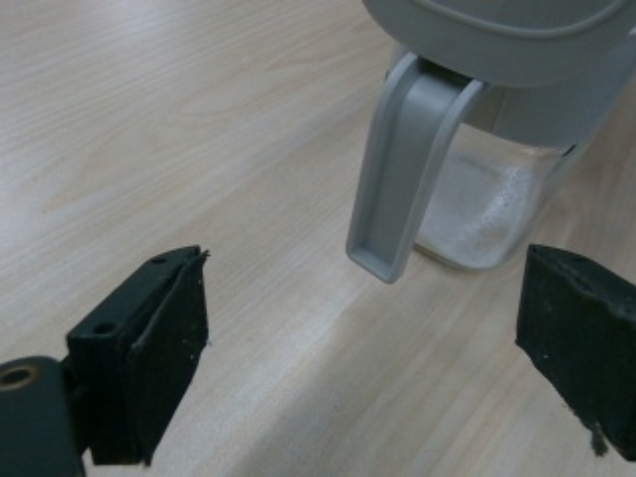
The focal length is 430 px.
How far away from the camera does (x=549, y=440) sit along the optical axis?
141 millimetres

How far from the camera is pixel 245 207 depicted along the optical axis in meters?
0.205

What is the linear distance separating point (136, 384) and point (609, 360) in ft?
0.248

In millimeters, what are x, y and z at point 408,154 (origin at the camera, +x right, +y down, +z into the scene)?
(26, -24, 122)

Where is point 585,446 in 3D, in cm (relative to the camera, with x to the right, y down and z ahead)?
(8.9, 6.9, 14.0)

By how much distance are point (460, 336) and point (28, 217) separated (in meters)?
0.193

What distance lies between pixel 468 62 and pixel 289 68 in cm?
20.5

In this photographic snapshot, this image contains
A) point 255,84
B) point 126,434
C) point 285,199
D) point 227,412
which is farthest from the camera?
point 255,84

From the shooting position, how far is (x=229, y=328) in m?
0.164

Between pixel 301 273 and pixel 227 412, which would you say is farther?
pixel 301 273

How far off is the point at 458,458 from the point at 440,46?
4.86 inches

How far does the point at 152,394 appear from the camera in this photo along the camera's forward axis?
7.2cm

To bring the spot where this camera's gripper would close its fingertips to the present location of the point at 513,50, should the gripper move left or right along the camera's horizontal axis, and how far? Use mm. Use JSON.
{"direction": "right", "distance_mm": 32}

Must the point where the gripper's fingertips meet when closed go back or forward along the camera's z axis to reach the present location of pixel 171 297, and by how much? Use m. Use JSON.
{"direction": "back", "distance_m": 0.034}

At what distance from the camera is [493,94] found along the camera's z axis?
0.396 ft

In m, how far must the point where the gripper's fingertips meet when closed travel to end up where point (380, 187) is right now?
0.033

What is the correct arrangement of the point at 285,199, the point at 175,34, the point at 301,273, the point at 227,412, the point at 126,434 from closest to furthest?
the point at 126,434
the point at 227,412
the point at 301,273
the point at 285,199
the point at 175,34

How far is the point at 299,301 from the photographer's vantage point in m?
0.173

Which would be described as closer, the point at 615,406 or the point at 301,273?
the point at 615,406

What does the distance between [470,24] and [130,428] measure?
0.352 feet

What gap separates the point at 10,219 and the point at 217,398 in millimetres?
129

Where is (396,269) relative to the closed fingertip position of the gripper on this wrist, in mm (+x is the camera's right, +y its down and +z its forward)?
(14, 3, 34)

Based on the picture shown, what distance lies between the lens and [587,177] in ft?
0.755

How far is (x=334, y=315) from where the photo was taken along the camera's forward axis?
0.170m

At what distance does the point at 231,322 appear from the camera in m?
0.166

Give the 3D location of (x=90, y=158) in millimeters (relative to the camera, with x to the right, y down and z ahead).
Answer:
(-116, -41, 222)

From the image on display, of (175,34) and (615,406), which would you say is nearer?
(615,406)
